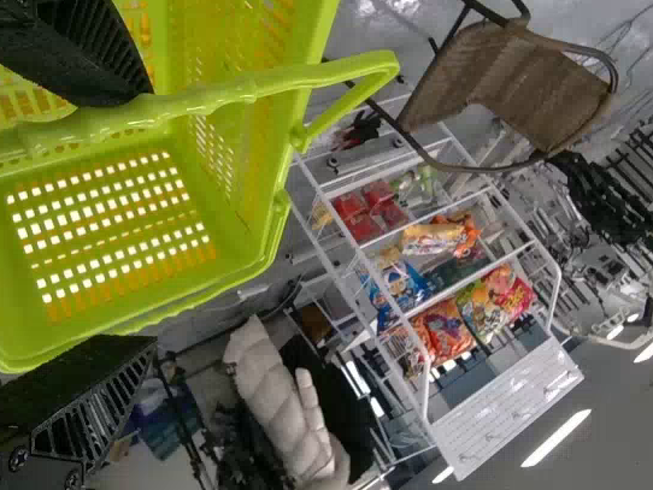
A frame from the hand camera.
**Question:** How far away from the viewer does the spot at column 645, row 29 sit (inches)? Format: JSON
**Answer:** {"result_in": 130.6}

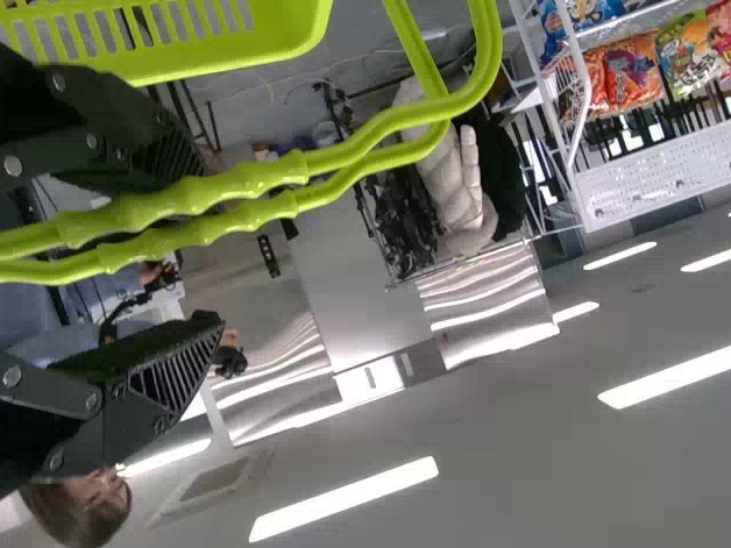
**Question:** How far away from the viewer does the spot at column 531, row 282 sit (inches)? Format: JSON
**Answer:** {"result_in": 150.9}

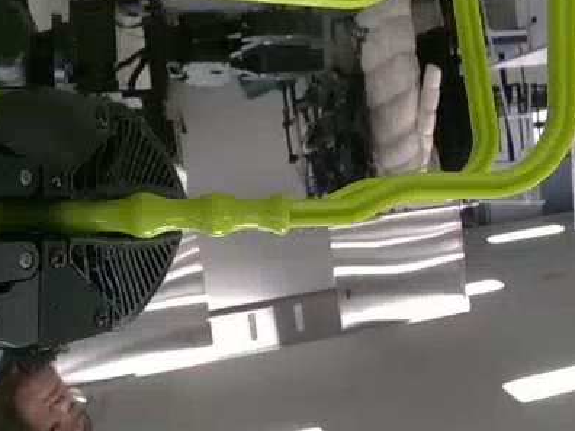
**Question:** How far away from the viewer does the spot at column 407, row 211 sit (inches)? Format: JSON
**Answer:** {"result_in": 159.7}

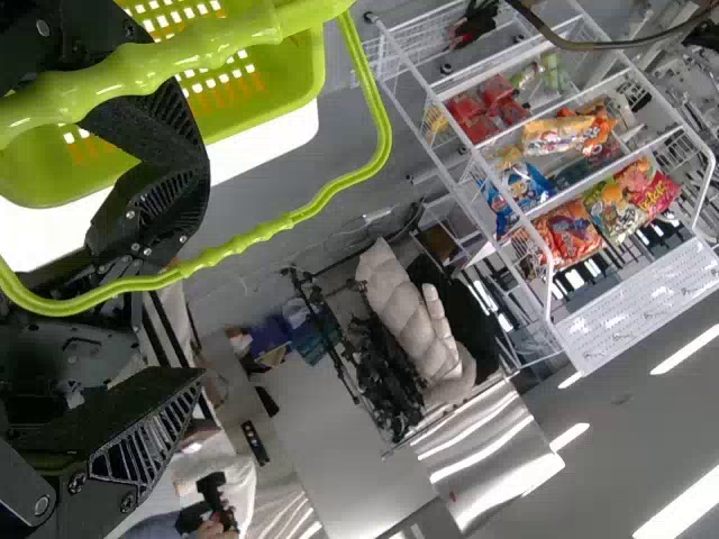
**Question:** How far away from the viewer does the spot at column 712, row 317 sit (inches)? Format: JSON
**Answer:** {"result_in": 240.2}

